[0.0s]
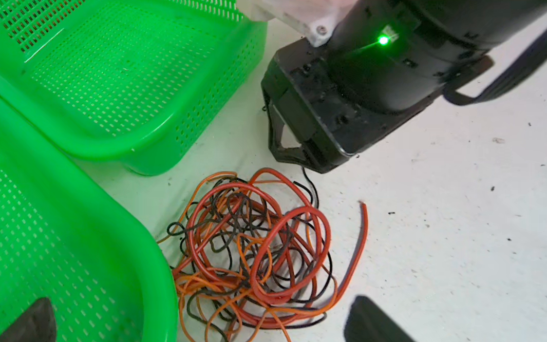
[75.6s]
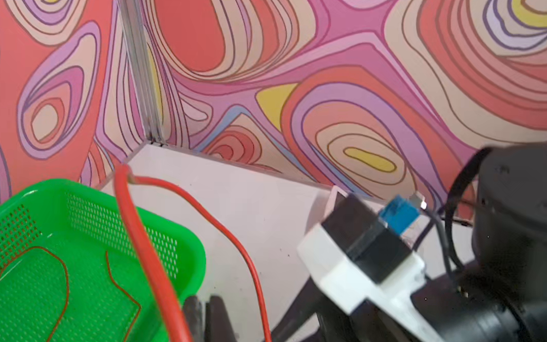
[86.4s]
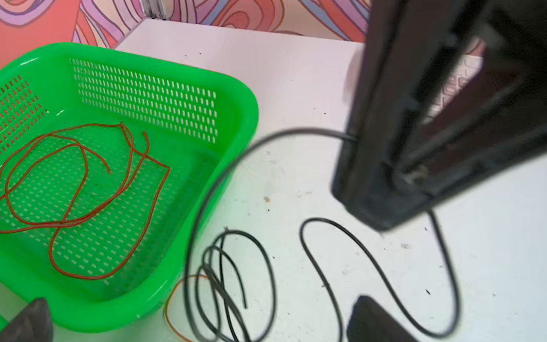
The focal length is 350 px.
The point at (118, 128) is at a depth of 456mm.
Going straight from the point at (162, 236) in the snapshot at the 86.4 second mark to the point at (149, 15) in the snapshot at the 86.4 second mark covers 544mm.
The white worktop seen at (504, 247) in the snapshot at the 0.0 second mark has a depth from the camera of 278mm.
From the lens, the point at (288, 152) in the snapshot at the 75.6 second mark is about 783mm away.
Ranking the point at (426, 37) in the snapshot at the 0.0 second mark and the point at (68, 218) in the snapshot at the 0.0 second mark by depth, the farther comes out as the point at (68, 218) in the snapshot at the 0.0 second mark.
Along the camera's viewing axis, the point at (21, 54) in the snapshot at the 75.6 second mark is 494mm out.
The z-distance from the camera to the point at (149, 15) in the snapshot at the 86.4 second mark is 705mm.
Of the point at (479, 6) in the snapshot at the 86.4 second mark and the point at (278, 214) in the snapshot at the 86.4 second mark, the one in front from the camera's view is the point at (479, 6) in the snapshot at the 86.4 second mark.
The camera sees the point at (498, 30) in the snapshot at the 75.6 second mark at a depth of 540mm.
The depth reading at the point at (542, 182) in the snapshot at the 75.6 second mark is 216mm.
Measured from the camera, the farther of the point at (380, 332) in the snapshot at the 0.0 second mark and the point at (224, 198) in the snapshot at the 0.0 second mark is the point at (224, 198) in the snapshot at the 0.0 second mark.
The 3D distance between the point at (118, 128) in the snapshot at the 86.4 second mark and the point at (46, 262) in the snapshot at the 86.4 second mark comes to 190mm.
